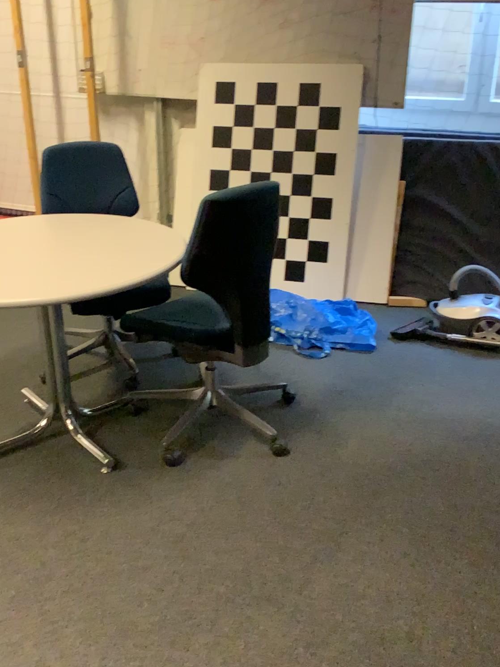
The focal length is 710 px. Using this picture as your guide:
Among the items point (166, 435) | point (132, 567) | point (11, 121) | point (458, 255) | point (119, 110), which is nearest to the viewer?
point (132, 567)

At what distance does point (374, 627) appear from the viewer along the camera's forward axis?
188 centimetres

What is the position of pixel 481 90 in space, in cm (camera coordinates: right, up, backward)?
(135, 142, -414)

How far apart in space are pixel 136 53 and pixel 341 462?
2838 millimetres

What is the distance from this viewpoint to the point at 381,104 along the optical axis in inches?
149

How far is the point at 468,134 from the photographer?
12.8 feet

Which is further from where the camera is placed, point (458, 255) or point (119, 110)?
point (119, 110)

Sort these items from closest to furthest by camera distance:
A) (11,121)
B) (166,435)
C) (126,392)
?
(166,435), (126,392), (11,121)

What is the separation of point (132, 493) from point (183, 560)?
372mm

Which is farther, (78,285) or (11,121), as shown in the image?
(11,121)

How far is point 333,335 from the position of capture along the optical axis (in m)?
3.44

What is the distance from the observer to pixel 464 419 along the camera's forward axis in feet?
9.35

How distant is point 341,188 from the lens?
12.8ft

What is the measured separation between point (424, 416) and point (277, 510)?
2.81 ft

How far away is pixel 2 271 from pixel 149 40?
242cm

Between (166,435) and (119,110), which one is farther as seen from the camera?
(119,110)

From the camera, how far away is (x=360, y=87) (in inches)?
147

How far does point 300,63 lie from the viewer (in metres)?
3.84

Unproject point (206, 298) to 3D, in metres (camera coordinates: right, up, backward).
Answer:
(-0.16, 0.13, -2.67)

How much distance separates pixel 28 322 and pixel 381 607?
2.37 metres

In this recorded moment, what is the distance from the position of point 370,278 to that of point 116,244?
1.88 metres

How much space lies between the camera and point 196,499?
2366mm

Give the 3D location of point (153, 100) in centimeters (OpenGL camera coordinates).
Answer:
(-59, 141, -426)
